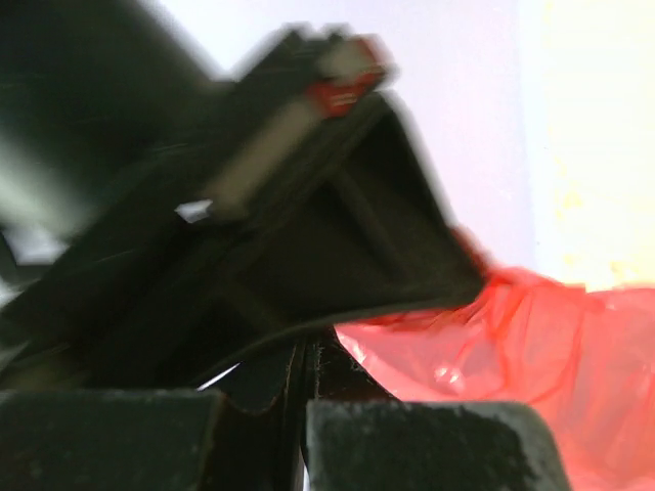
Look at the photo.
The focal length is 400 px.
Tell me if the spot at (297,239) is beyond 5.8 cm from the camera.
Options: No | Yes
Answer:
Yes
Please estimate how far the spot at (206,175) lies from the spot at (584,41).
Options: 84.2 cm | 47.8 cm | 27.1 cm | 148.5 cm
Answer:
47.8 cm
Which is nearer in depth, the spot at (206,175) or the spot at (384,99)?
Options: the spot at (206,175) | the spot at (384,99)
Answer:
the spot at (206,175)
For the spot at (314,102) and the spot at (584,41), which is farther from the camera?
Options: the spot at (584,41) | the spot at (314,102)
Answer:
the spot at (584,41)
